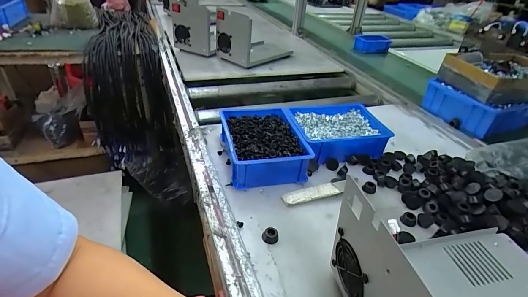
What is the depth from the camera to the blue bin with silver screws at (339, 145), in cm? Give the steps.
Edges: (302, 135), (391, 130)
Physical span across the view ≈ 19.7 cm
Apparent span = √((391 − 302)² + (135 − 130)²) = 89 px
Focal length ≈ 300 px
Distance = focal length × physical span ÷ apparent span = 300 × 19.7 ÷ 89 = 66.4 cm
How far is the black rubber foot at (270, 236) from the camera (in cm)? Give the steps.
Edges: (270, 227), (270, 244)
Physical span across the view ≈ 2.6 cm
Apparent span = 244 − 227 = 17 px
Distance = focal length × physical span ÷ apparent span = 300 × 2.6 ÷ 17 = 45.9 cm
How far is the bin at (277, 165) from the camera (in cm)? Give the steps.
Edges: (226, 150), (313, 151)
Physical span across the view ≈ 17.3 cm
Apparent span = √((313 − 226)² + (151 − 150)²) = 87 px
Distance = focal length × physical span ÷ apparent span = 300 × 17.3 ÷ 87 = 59.7 cm
